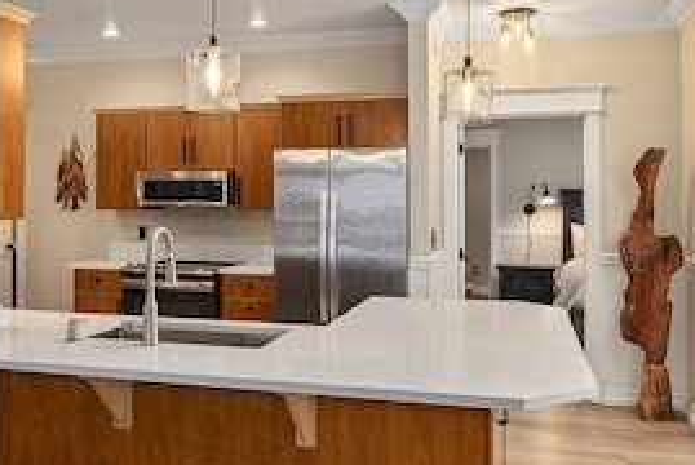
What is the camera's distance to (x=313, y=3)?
5.09 meters

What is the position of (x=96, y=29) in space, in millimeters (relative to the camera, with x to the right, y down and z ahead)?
(-1787, -1434, 5867)

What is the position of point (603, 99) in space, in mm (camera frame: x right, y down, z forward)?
(1688, -879, 5683)

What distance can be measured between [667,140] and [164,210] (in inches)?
142

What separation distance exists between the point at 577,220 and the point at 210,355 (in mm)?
7569

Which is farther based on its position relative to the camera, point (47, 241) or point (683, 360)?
point (47, 241)

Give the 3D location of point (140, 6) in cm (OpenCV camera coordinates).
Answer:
(-131, -141, 521)

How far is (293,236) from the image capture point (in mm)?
5331

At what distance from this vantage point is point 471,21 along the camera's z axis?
18.3ft

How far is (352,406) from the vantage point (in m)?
2.32

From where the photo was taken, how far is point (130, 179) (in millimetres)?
6171

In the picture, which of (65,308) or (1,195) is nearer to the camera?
(1,195)

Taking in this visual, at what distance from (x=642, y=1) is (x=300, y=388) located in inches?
159

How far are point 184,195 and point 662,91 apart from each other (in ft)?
10.9

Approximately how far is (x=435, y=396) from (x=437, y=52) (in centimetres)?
364

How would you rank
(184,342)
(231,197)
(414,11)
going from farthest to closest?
(231,197) → (414,11) → (184,342)

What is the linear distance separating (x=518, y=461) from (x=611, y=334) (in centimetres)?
169

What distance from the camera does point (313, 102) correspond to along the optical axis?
17.8ft

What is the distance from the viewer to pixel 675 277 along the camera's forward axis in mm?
5511

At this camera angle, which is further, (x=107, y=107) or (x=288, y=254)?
(x=107, y=107)

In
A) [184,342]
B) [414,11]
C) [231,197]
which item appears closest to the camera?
[184,342]

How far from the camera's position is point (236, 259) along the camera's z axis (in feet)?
20.4

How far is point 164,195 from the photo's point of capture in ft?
19.6
